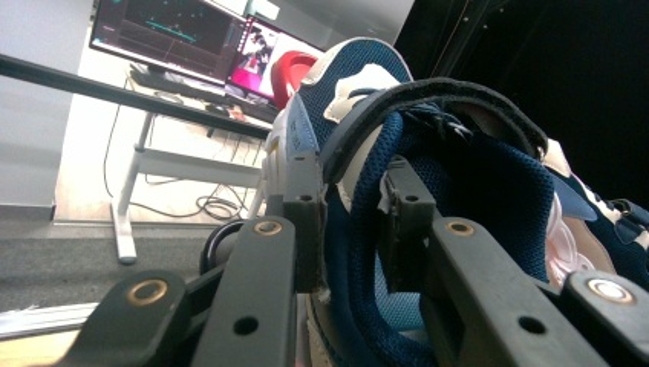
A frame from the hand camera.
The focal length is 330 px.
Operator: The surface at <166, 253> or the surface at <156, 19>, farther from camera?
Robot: The surface at <166, 253>.
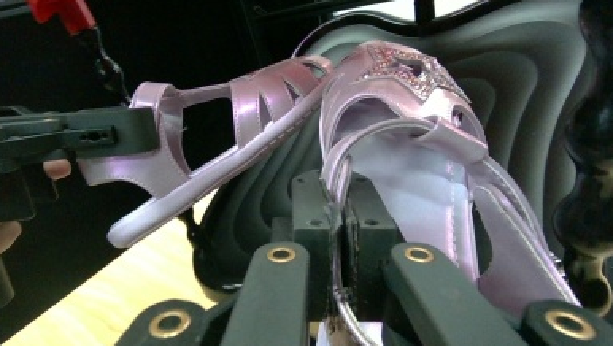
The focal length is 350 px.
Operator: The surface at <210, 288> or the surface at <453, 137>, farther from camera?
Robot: The surface at <210, 288>.
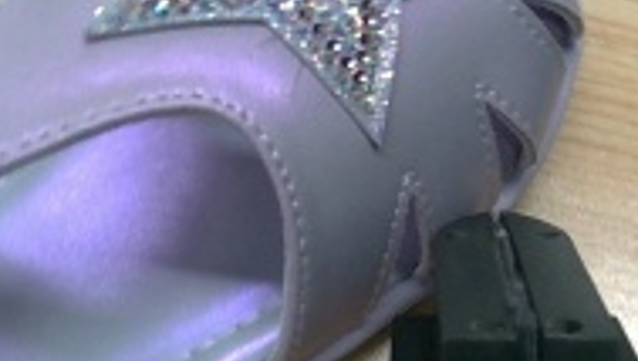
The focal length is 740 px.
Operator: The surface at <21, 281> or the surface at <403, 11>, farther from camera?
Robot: The surface at <21, 281>.
